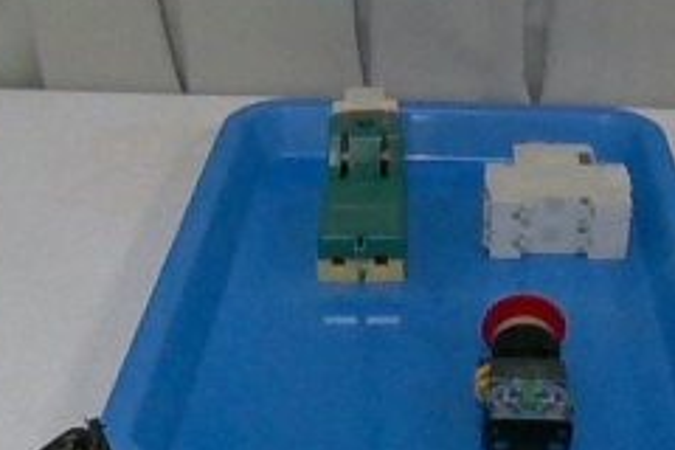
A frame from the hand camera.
(1) Could a parallel gripper set to 4 cm close around the white component at 555,201? Answer yes or no.
Solution: no
(2) So how far away from us is the green terminal block at 361,240 in this picture in centimetres?
Solution: ~55.7 cm
(3) the green terminal block at 361,240, width
I need it in centimetres.
Solution: ~4.0 cm
(4) In this picture, how far from the camera is the blue tray at 274,383 in centimetres?
Solution: ~50.4 cm
